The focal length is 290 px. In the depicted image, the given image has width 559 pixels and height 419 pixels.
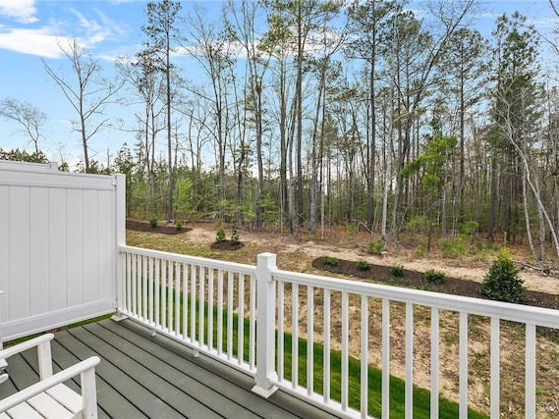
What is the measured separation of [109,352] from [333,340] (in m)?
2.86

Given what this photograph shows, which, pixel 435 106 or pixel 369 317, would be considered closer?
pixel 369 317

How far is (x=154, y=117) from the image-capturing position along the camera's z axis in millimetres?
13241

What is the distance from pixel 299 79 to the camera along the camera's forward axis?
361 inches

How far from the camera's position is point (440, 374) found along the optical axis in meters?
3.32

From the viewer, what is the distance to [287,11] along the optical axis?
8.69 m

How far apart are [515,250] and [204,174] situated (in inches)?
492

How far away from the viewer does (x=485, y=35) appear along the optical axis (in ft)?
26.6

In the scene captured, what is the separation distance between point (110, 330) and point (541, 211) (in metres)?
10.1

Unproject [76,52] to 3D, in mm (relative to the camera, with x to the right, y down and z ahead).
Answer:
(-7928, -6135, 11376)

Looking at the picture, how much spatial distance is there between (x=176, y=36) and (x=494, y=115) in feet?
37.6

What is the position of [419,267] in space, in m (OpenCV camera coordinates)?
(2.93, 1.21, 5.94)

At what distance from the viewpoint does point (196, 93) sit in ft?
38.4

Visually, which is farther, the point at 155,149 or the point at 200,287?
the point at 155,149

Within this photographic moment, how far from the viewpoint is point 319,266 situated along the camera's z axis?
6.13m

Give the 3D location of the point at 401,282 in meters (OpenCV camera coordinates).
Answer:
(2.23, 1.33, 5.23)

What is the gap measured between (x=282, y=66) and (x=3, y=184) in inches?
344

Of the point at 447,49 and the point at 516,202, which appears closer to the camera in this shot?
the point at 447,49

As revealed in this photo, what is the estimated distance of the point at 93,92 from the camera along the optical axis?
12.1 metres

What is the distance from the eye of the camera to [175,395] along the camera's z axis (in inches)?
76.1

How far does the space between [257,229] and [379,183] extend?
4.79 m

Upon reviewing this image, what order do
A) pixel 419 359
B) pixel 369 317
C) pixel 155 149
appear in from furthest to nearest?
pixel 155 149 → pixel 369 317 → pixel 419 359

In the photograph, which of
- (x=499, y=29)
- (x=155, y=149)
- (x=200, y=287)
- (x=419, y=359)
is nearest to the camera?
(x=200, y=287)
